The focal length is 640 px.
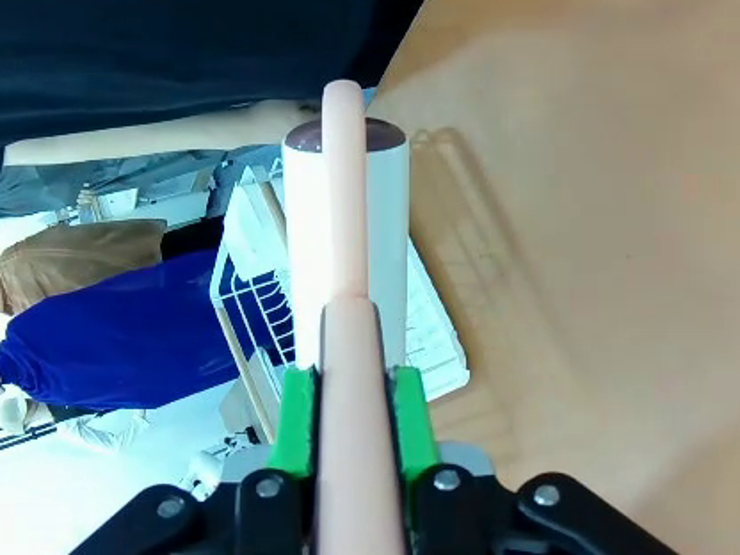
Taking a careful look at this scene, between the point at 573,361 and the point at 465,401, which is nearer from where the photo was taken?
the point at 573,361

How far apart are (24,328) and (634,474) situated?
1.847 meters

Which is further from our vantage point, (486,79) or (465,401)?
(465,401)

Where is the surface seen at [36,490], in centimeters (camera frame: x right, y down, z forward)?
(-164.5, 107.1, 277.8)

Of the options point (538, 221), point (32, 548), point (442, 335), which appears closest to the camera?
point (538, 221)

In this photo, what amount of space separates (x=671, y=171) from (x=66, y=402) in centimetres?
194.5

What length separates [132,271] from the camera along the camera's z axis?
2.143 meters

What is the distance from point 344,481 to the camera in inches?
4.64

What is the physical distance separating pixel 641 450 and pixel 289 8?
506mm

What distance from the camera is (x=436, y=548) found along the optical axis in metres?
0.095

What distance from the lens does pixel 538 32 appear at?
1.513 feet

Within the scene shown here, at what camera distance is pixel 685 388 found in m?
0.437

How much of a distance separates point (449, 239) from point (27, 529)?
297.4 centimetres

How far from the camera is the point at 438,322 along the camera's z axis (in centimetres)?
69.9

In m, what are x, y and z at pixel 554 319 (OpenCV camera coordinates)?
(0.162, 0.038, 0.551)

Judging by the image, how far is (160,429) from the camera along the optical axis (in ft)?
10.163

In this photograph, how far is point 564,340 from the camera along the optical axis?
0.547m

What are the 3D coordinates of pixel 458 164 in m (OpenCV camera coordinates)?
(0.085, -0.108, 0.608)

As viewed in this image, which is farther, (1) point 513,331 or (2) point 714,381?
(1) point 513,331

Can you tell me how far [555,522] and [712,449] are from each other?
0.410m

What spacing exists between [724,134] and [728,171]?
24mm

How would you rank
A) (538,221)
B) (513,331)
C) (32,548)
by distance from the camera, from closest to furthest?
(538,221) → (513,331) → (32,548)

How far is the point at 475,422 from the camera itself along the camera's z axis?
723mm
